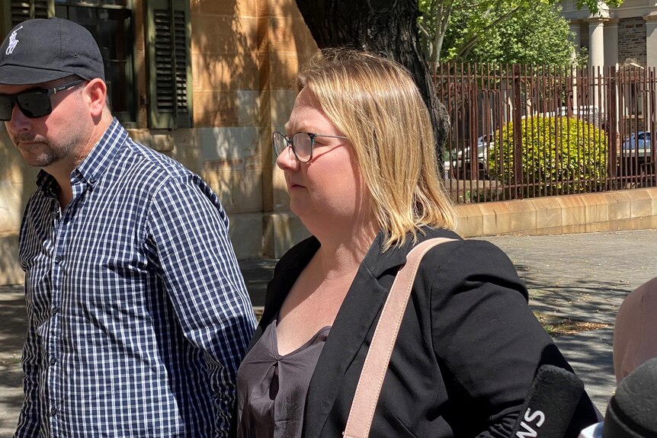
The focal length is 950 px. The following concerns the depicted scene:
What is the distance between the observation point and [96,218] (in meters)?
2.44

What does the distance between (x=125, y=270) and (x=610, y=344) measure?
18.7 ft

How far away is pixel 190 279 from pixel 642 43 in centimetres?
4922

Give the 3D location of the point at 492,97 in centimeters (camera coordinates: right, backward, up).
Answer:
(247, -1433, 183)

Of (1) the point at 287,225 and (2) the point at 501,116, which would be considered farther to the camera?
(2) the point at 501,116

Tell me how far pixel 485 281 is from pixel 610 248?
1188 centimetres

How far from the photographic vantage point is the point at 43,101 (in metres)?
2.46

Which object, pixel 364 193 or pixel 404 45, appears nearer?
pixel 364 193

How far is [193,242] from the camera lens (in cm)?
239

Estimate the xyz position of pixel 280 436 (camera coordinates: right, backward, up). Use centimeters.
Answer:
(-10, -200, -46)

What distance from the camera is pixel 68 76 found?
98.4 inches

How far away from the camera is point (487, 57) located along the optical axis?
40.7 metres

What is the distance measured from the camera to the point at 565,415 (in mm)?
1479

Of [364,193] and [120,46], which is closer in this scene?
[364,193]

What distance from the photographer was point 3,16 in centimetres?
959

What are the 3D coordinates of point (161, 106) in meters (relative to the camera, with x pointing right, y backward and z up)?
(-1.89, -10.84, 1.28)

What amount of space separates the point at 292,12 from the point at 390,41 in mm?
4931

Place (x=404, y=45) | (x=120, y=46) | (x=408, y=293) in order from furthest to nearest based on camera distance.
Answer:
1. (x=120, y=46)
2. (x=404, y=45)
3. (x=408, y=293)

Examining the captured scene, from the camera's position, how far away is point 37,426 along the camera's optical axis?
2561 millimetres

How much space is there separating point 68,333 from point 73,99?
62 cm

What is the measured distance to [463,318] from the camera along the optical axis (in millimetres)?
1789

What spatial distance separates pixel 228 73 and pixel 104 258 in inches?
365

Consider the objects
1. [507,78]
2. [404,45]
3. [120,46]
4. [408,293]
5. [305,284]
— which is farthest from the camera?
[507,78]
